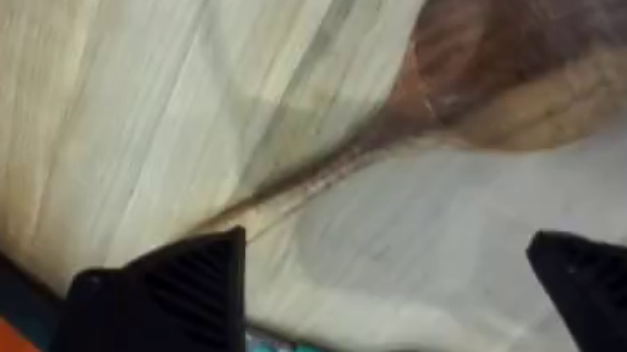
Pick the farther one: the spot at pixel column 380, row 69 or the spot at pixel column 80, row 249.
The spot at pixel column 80, row 249.

I want the one farther from the camera, the spot at pixel column 380, row 197 or the spot at pixel column 80, row 159.
The spot at pixel column 80, row 159.

Report the depth difference of the spot at pixel column 284, row 337 with respect to the spot at pixel column 515, row 254. (Unit: cm)
5 cm.

How far is the spot at pixel column 315, row 85 from me, looking through this camera in cm?
26 cm.

